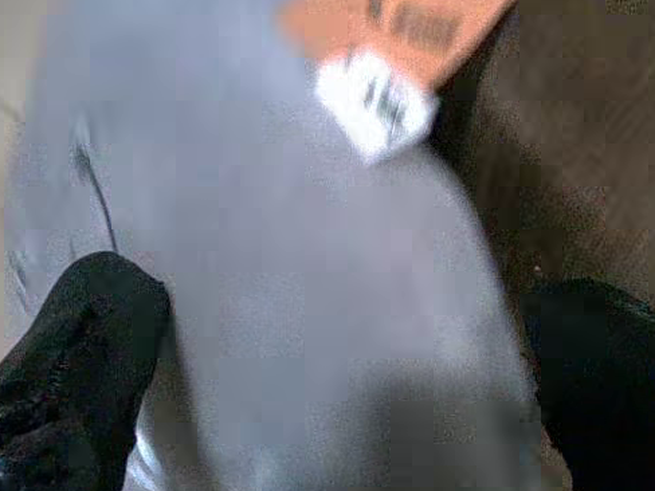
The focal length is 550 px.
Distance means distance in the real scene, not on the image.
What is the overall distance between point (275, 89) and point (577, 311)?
0.068 meters

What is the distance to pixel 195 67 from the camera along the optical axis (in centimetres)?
11.4

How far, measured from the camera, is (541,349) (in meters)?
0.096

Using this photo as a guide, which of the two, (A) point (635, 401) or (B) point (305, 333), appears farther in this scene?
(B) point (305, 333)

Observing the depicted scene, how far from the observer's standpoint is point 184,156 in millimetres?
108

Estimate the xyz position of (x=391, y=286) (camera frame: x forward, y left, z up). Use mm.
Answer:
(93, -11, -7)

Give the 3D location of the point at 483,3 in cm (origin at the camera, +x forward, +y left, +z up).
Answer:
(11.5, -3.3, 5.1)

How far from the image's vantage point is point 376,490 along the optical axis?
89 millimetres

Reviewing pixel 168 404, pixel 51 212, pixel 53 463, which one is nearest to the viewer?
pixel 53 463

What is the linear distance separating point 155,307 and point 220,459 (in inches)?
1.24

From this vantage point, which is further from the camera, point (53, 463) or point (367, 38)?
point (367, 38)

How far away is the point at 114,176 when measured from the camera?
4.57 inches

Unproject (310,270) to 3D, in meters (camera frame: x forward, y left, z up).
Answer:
(0.096, 0.003, -0.004)

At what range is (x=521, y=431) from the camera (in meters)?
0.089

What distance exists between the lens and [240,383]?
9.7cm

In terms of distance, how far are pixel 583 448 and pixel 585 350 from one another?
15mm

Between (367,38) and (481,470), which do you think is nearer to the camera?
(481,470)

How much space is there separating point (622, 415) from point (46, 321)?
8.1 cm

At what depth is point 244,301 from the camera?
9.8 cm

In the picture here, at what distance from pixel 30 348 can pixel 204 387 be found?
0.121 feet

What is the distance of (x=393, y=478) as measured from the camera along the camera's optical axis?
0.289 ft

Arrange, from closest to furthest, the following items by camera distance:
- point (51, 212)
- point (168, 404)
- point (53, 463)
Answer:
point (53, 463)
point (168, 404)
point (51, 212)
